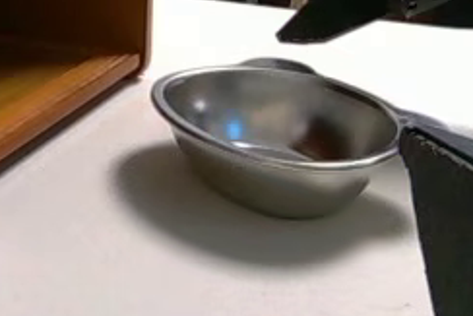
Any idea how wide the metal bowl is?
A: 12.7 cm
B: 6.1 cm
A
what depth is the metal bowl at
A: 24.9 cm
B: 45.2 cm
B
